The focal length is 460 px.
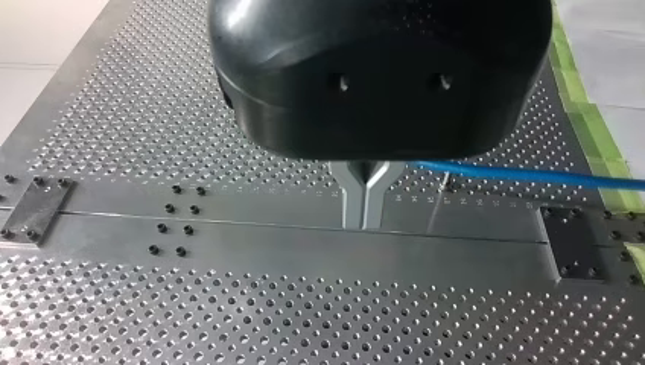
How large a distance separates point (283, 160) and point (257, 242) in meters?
0.138

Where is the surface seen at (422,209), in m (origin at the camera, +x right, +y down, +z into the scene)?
(0.116, 0.015, 0.566)

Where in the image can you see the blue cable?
(533, 177)

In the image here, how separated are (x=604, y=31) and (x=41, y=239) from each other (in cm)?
96.2

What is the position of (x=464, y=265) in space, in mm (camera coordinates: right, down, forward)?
(152, 76, 515)

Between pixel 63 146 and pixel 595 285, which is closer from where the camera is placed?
pixel 595 285

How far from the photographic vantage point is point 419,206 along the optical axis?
1.868 ft

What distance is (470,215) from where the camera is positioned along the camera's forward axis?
561 mm

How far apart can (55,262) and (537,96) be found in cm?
69.0

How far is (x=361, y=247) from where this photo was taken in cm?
52.8

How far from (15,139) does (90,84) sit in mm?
139

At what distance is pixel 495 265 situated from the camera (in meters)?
0.516

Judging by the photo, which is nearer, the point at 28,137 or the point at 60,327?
the point at 60,327

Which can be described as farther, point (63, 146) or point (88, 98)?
point (88, 98)

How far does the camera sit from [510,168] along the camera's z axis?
56.2 cm

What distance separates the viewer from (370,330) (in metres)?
0.463

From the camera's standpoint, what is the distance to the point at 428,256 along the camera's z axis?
522 mm

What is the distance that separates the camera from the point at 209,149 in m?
0.626
